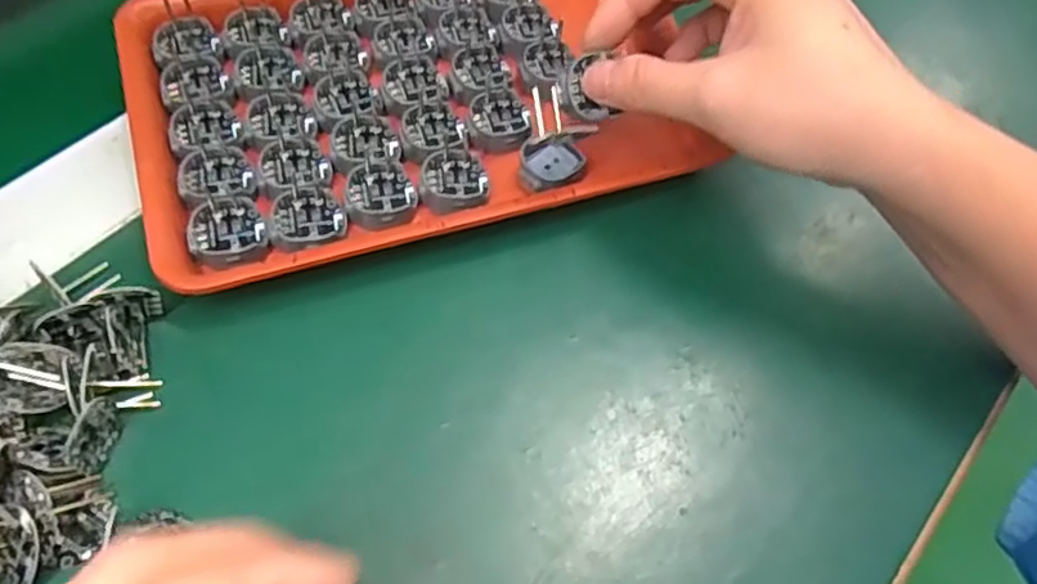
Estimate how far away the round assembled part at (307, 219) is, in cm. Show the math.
Edge pixels: (268, 220), (348, 220)
True span ≈ 3.1 cm
Span in pixels = 348 - 268 = 80 px
Focal length ≈ 770 px
Distance = focal length × true span / span in pixels = 770 × 3.1 / 80 = 29.8 cm
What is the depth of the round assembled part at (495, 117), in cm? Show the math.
Edge pixels: (466, 123), (531, 123)
True span ≈ 2.8 cm
Span in pixels = 531 - 466 = 65 px
Distance = focal length × true span / span in pixels = 770 × 2.8 / 65 = 33.2 cm
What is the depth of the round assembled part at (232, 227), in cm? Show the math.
Edge pixels: (185, 232), (267, 232)
True span ≈ 3.1 cm
Span in pixels = 267 - 185 = 82 px
Distance = focal length × true span / span in pixels = 770 × 3.1 / 82 = 29.1 cm
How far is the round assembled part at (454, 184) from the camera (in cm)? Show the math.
Edge pixels: (419, 183), (490, 182)
True span ≈ 2.9 cm
Span in pixels = √((490 - 419)² + (183 - 182)²) = 71 px
Distance = focal length × true span / span in pixels = 770 × 2.9 / 71 = 31.5 cm
